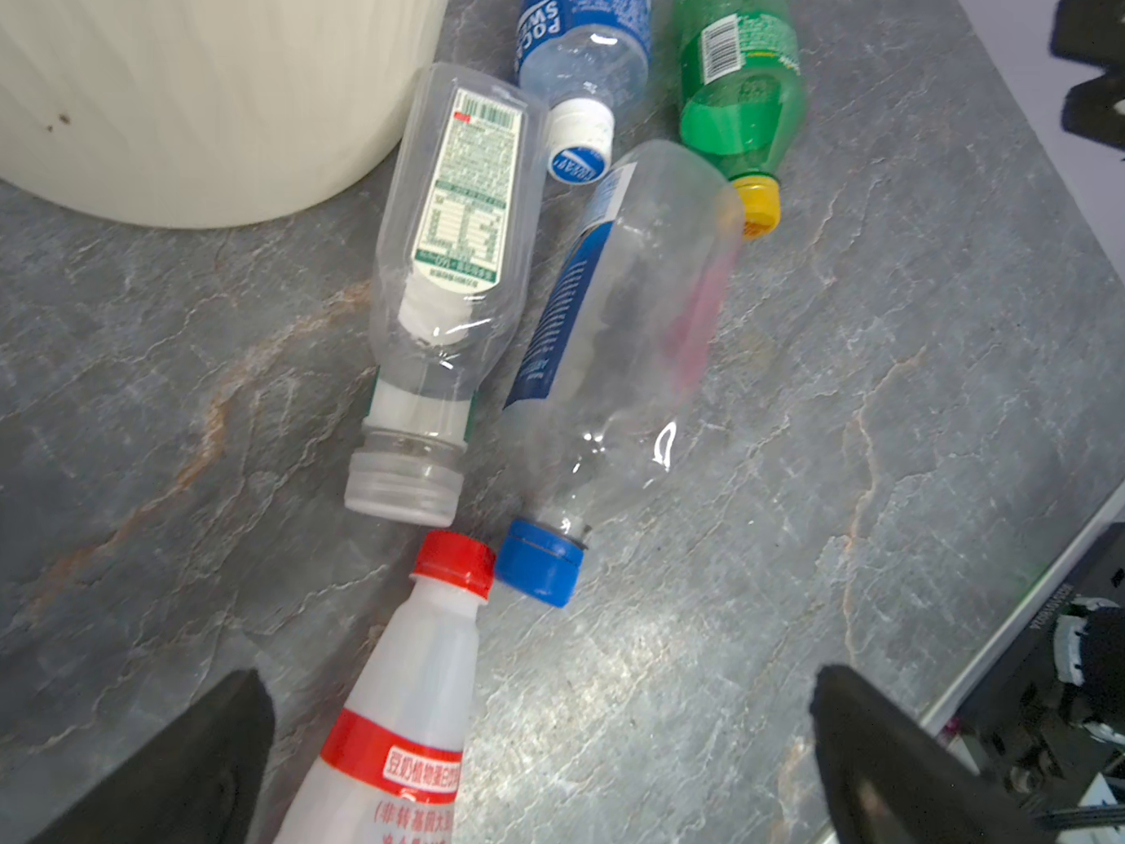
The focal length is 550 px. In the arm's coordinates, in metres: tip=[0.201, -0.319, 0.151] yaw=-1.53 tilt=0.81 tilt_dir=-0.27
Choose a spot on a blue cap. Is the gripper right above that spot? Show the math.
Blue cap: pixel (538, 556)
Where the gripper would land: (433, 641)
Offset right in the image ≈ 0.034 m
Offset up in the image ≈ 0.026 m
Image right, in the arm's axes = (cos(yaw), sin(yaw)) = (cos(-1.53), sin(-1.53)) = (0.041, -0.999)
Image up, in the arm's axes = (-sin(yaw), cos(yaw)) = (0.999, 0.041)
Move = offset right * image right + offset up * image up = 0.034 * (0.041, -0.999) + 0.026 * (0.999, 0.041) = (0.027, -0.033) m
Target = tip + move = (0.201, -0.319) + (0.027, -0.033) = (0.228, -0.352) m
Length of the move = sqrt(0.027^2 + (-0.033)^2) = 0.043 m
Lined up (within 0.02 m)? 0.043 >= 0.02, so no
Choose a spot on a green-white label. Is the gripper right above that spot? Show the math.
Green-white label: pixel (462, 230)
Where the gripper would land: (433, 641)
Offset right in the image ≈ 0.000 m
Offset up in the image ≈ 0.130 m
Image right, in the arm's axes = (cos(yaw), sin(yaw)) = (cos(-1.53), sin(-1.53)) = (0.041, -0.999)
Image up, in the arm's axes = (-sin(yaw), cos(yaw)) = (0.999, 0.041)
Move = offset right * image right + offset up * image up = 0.000 * (0.041, -0.999) + 0.130 * (0.999, 0.041) = (0.130, 0.005) m
Target = tip + move = (0.201, -0.319) + (0.130, 0.005) = (0.331, -0.314) m
Length of the move = sqrt(0.130^2 + 0.005^2) = 0.130 m
Lined up (within 0.02 m)? 0.130 >= 0.02, so no
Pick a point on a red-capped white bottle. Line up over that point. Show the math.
Red-capped white bottle: pixel (369, 818)
Where the gripper would land: (433, 641)
Offset right in the image ≈ -0.019 m
Offset up in the image ≈ -0.042 m
Image right, in the arm's axes = (cos(yaw), sin(yaw)) = (cos(-1.53), sin(-1.53)) = (0.041, -0.999)
Image up, in the arm's axes = (-sin(yaw), cos(yaw)) = (0.999, 0.041)
Move = offset right * image right + offset up * image up = -0.019 * (0.041, -0.999) + (-0.042) * (0.999, 0.041) = (-0.043, 0.017) m
Target = tip + move = (0.201, -0.319) + (-0.043, 0.017) = (0.158, -0.302) m
Length of the move = sqrt((-0.043)^2 + 0.017^2) = 0.046 m
Already lined up (within 0.02 m)? 0.046 >= 0.02, so no
